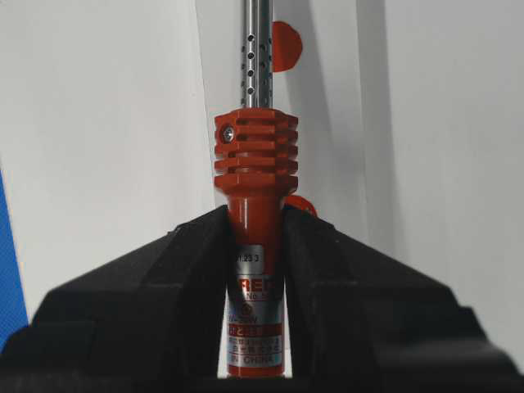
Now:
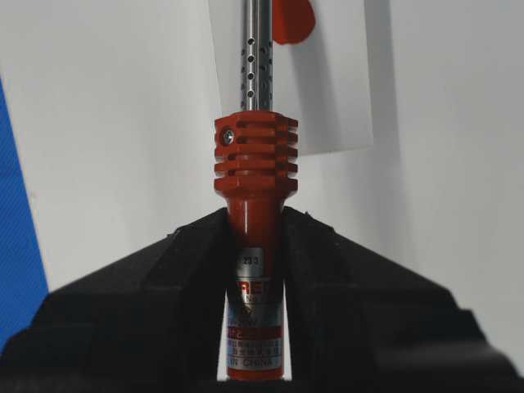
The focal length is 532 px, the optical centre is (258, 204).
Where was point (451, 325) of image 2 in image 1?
on the gripper
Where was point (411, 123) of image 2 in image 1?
hidden
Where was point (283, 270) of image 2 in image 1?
moved
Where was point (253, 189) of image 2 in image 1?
moved
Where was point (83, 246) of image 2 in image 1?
out of view
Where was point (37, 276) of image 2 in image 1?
out of view
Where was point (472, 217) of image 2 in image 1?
out of view
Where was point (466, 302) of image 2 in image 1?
out of view
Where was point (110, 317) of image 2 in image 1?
on the gripper
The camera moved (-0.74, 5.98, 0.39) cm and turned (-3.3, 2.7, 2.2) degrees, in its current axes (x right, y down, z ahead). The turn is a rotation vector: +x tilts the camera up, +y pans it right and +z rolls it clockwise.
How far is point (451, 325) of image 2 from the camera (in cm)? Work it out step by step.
Same point in image 1: it moves with the camera, so can't triangulate
Estimated depth ≈ 7.3 cm
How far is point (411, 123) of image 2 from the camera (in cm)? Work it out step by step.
Same point in image 1: hidden, so can't triangulate
Estimated depth ≈ 21.5 cm
